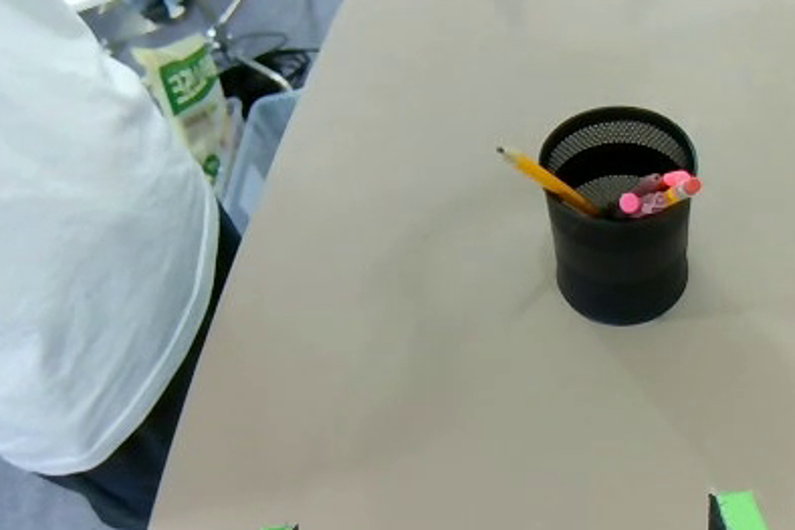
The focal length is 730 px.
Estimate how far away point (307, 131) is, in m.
0.570
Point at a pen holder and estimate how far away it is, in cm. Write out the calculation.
Position in the image: (622, 269)
Opposite edges: (617, 107), (617, 323)
Size in the image = 323 - 107 = 216 px
Real size ~ 12.5 cm
Distance = focal length * real size / size in the image = 730 * 12.5 / 216 = 42.2 cm
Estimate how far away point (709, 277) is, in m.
0.440
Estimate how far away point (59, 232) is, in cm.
44.8
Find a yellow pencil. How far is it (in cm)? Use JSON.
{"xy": [531, 168], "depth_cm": 36.0}
